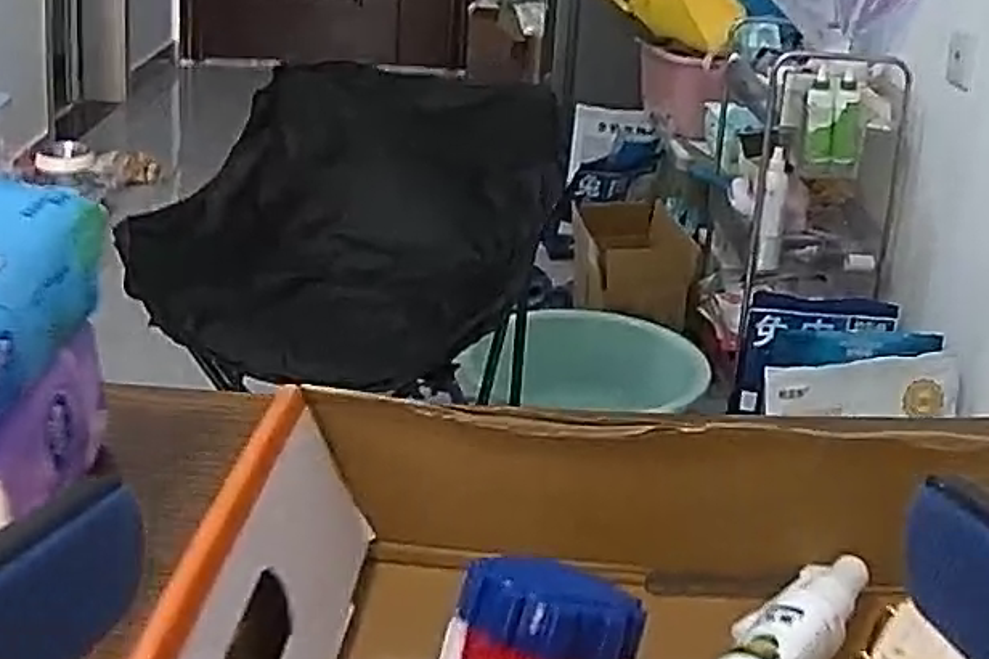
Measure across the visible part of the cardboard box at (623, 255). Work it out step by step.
Actual span ≈ 23.9 cm
Edges: (575, 246), (696, 271)
Span in pixels = √((696 − 575)² + (271 − 246)²) = 124 px
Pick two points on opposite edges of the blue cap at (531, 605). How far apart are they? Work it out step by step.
Actual span ≈ 5.1 cm
Edges: (463, 588), (641, 633)
Span in pixels = √((641 − 463)² + (633 − 588)²) = 184 px
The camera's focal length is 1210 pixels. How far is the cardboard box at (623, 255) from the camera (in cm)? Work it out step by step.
Depth = focal length × actual span / span in pixels = 1210 × 23.9 / 124 = 233.2 cm
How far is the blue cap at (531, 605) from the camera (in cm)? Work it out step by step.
Depth = focal length × actual span / span in pixels = 1210 × 5.1 / 184 = 33.5 cm
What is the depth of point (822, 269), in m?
2.072
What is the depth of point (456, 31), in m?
4.725
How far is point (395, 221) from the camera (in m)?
1.714
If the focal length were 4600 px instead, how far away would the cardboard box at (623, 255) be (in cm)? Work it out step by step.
Depth = focal length × actual span / span in pixels = 4600 × 23.9 / 124 = 886.6 cm
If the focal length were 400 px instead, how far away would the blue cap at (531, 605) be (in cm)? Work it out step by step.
Depth = focal length × actual span / span in pixels = 400 × 5.1 / 184 = 11.1 cm
